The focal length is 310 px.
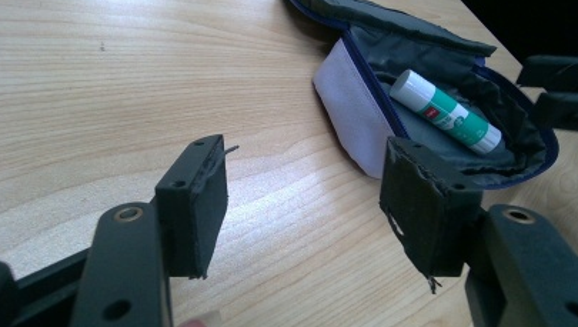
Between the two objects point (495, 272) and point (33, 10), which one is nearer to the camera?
point (495, 272)

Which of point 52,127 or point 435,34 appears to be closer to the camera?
point 52,127

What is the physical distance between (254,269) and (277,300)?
0.67 inches

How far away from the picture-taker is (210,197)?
0.09 metres

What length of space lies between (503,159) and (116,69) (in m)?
0.31

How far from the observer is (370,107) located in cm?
18.7

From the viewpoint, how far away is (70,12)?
17.0 cm

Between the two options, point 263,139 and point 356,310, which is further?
point 263,139

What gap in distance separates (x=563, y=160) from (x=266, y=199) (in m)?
0.40

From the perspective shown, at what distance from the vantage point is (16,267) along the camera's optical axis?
4.11 inches

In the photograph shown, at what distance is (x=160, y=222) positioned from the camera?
0.246 ft

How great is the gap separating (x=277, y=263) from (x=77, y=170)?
0.317 ft

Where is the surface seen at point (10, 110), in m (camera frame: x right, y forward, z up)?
(-0.119, 0.130, 0.022)

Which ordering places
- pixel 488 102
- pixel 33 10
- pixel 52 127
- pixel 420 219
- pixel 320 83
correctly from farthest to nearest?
pixel 488 102 > pixel 320 83 > pixel 33 10 > pixel 52 127 > pixel 420 219

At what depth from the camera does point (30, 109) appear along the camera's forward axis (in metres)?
0.13

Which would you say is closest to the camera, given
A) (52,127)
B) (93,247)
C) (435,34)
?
(93,247)

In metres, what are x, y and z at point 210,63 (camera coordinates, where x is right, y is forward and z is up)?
(-0.050, 0.197, 0.064)

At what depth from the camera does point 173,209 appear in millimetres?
75

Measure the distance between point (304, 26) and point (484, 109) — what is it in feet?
0.68

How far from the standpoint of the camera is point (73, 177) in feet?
0.42

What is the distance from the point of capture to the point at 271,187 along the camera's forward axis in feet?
0.55

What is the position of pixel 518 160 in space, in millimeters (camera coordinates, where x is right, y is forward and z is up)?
(212, 287, 3)

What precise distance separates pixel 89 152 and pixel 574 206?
16.95 inches
